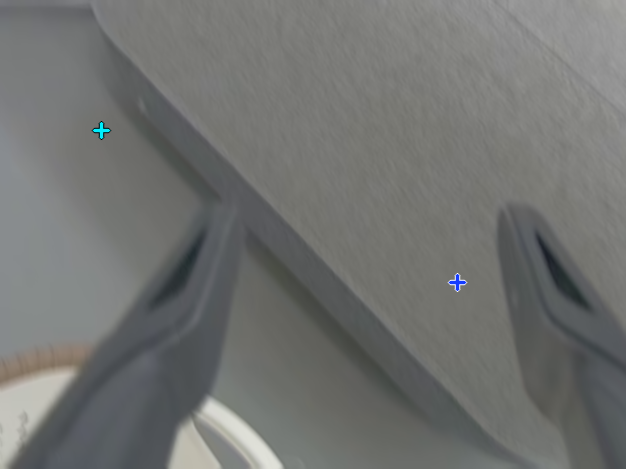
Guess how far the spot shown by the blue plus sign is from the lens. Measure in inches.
16.0 inches
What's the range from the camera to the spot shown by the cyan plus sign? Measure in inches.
23.4 inches
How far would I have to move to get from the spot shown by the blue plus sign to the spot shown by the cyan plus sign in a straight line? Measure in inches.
14.3 inches
